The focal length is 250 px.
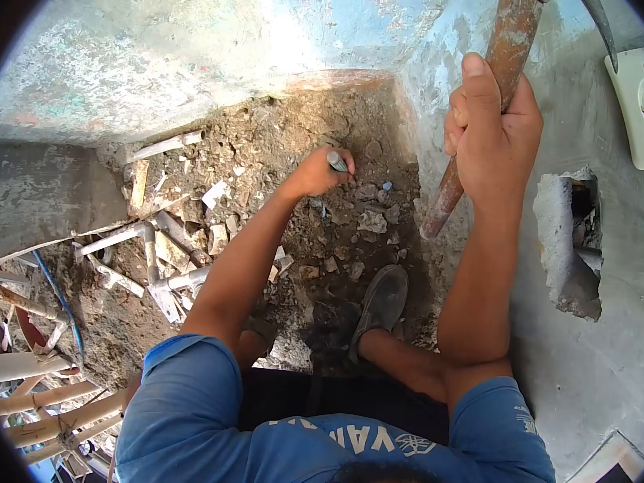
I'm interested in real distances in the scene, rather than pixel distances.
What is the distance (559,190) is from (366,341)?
48.3cm

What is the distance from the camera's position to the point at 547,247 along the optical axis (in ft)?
0.594

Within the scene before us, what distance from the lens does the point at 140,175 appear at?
0.536 meters

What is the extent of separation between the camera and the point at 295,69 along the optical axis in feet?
1.182

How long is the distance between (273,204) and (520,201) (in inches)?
12.13

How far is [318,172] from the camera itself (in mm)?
376

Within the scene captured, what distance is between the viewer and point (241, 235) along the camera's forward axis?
0.346 m

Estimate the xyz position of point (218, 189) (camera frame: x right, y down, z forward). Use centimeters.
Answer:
(-25.3, -12.7, 56.0)

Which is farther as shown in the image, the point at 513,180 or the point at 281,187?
the point at 281,187

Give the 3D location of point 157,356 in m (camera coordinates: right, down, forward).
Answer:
(-0.178, 0.120, 0.199)

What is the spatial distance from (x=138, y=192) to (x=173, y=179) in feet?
0.424

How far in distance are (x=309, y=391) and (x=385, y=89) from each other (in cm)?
63.1

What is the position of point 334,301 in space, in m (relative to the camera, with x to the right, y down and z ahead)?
(0.029, 0.139, 0.567)

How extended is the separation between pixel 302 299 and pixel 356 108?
0.474 metres

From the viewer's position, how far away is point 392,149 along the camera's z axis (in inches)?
20.19

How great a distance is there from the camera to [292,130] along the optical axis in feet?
1.656

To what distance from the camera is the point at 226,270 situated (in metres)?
0.312

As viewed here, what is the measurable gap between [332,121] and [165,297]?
67.8cm

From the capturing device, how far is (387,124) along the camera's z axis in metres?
0.498
